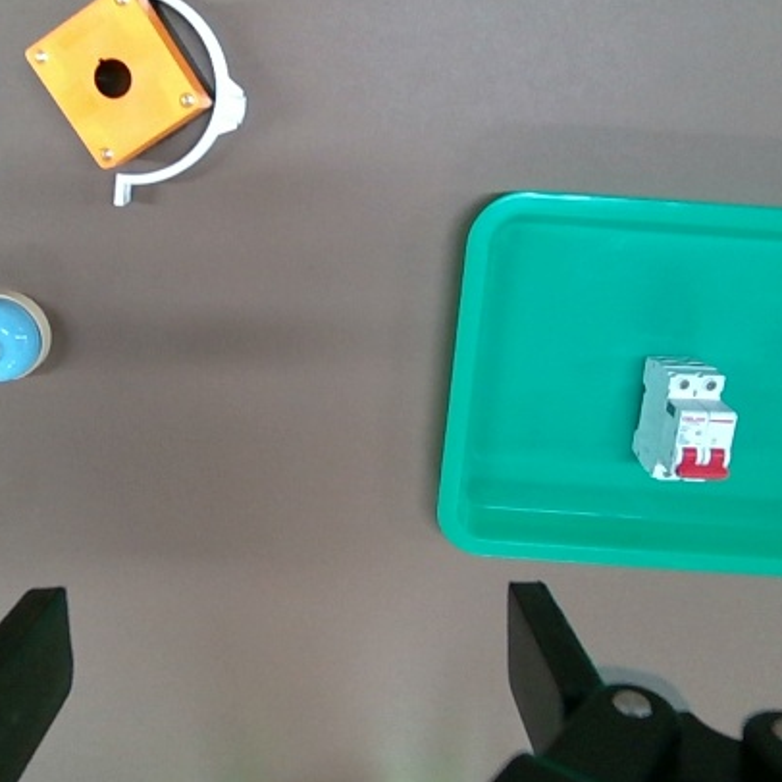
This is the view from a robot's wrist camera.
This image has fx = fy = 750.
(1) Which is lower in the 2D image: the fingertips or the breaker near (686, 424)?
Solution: The fingertips
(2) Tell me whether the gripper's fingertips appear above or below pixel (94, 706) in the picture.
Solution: Above
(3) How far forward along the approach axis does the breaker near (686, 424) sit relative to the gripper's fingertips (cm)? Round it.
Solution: 30
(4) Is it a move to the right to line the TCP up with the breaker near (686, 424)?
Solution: Yep
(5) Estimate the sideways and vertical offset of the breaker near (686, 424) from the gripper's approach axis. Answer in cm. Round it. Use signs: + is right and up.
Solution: [23, -4]
